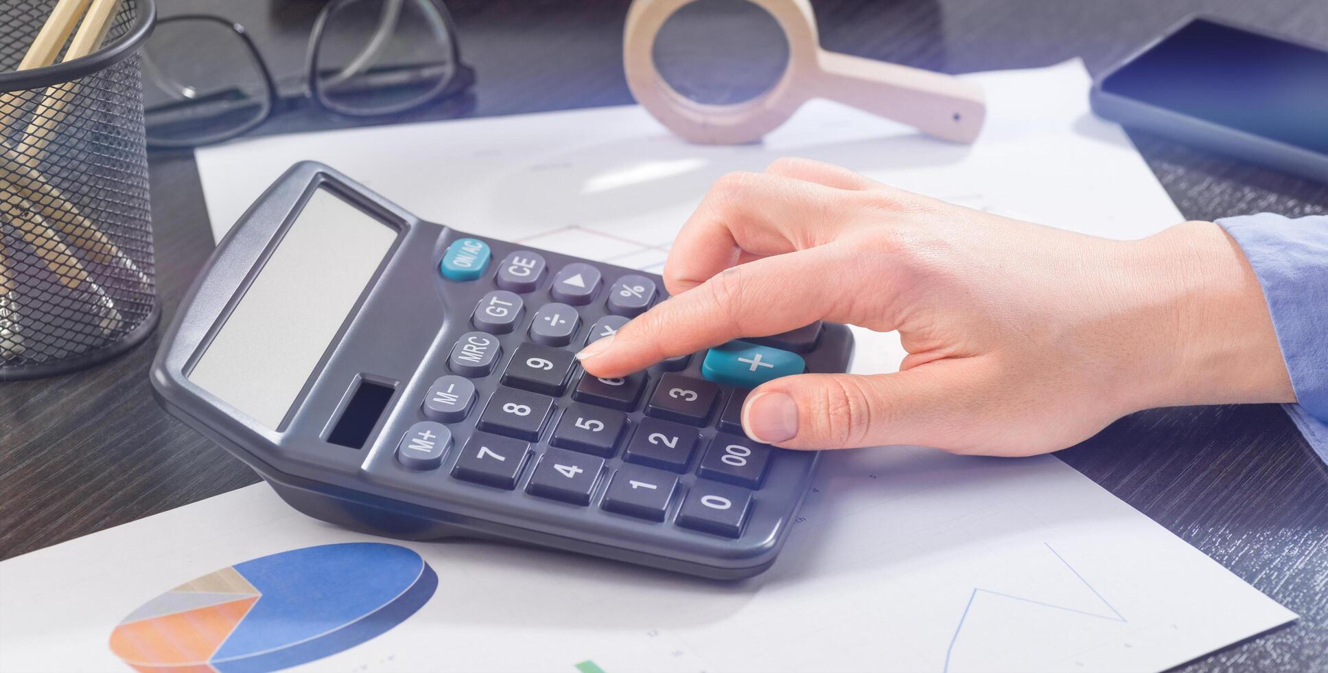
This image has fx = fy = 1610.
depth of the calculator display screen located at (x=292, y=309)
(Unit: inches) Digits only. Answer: 16.5
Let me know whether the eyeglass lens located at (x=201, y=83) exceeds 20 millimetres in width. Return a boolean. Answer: true
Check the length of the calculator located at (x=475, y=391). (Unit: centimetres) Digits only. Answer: 16.5
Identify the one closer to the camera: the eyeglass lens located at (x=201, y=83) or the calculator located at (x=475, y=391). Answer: calculator
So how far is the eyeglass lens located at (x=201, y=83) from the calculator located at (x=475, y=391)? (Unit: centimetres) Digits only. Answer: 25.2
